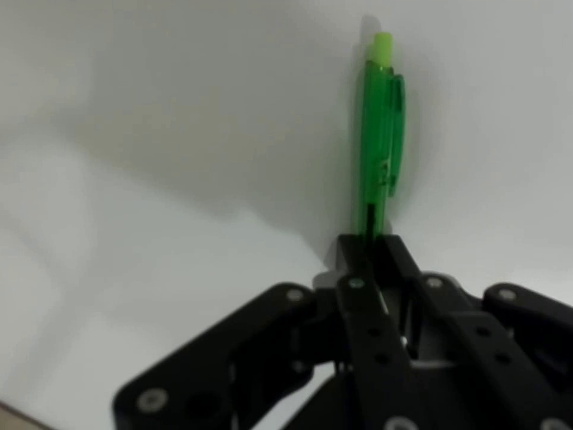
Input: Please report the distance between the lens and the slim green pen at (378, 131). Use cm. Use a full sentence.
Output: The range from the camera to the slim green pen at (378, 131) is 15.1 centimetres.
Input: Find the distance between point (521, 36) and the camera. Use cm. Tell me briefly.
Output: Point (521, 36) has a depth from the camera of 15.3 centimetres.
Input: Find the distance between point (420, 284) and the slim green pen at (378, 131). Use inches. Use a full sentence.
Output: The direct distance between point (420, 284) and the slim green pen at (378, 131) works out to 2.2 inches.
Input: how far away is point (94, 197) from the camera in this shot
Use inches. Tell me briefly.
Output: The depth of point (94, 197) is 6.5 inches.
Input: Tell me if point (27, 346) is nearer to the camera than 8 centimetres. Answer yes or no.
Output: no
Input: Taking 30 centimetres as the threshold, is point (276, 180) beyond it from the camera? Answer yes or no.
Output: no
